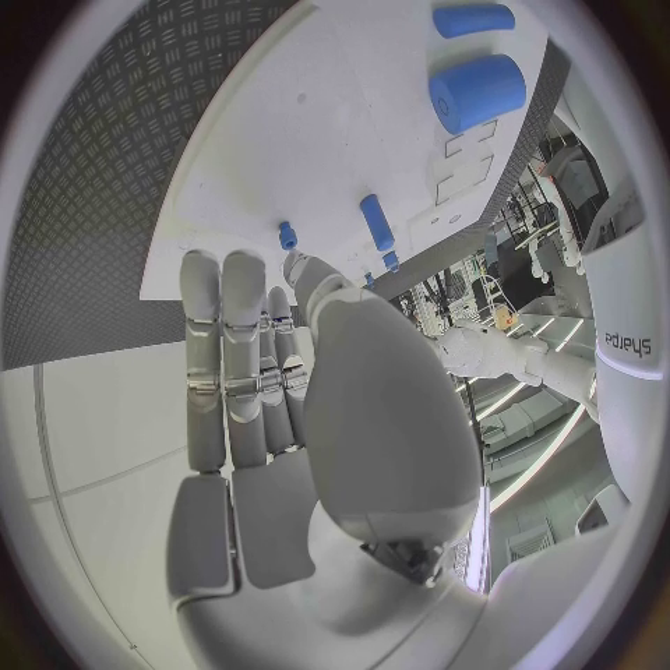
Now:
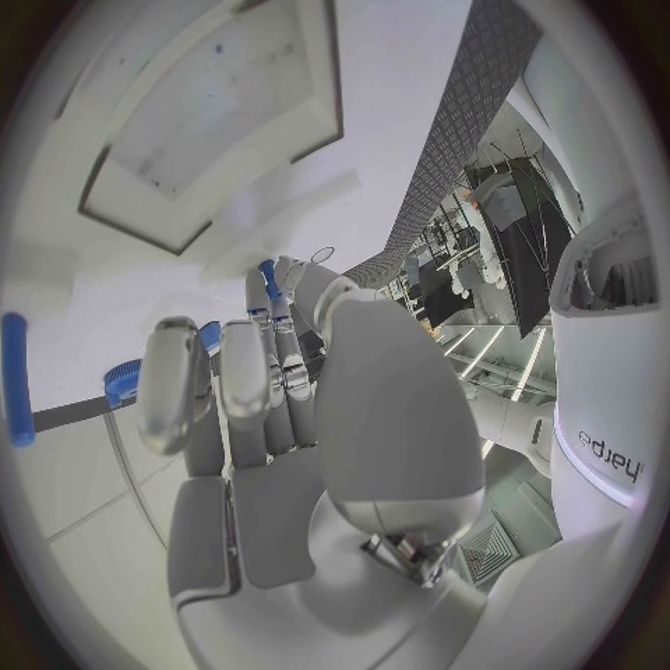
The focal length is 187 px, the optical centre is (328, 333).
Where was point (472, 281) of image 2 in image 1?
[552, 263]
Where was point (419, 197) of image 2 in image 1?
[507, 175]
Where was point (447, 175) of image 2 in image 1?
[522, 161]
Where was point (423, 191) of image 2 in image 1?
[509, 172]
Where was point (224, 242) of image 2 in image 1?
[433, 186]
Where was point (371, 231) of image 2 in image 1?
[480, 196]
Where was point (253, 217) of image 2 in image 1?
[449, 178]
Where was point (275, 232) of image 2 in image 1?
[450, 187]
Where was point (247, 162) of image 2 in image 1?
[464, 158]
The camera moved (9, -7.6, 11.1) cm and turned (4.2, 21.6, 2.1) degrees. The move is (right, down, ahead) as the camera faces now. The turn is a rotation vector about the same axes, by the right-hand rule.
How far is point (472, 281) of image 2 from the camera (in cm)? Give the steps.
Same point in image 1: (552, 263)
Lens distortion: too large to triangulate
Depth by eye ≈ 184.1 cm
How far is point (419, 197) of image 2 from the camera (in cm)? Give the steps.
Same point in image 1: (507, 175)
Lens distortion: too large to triangulate
Depth by eye ≈ 14.7 cm
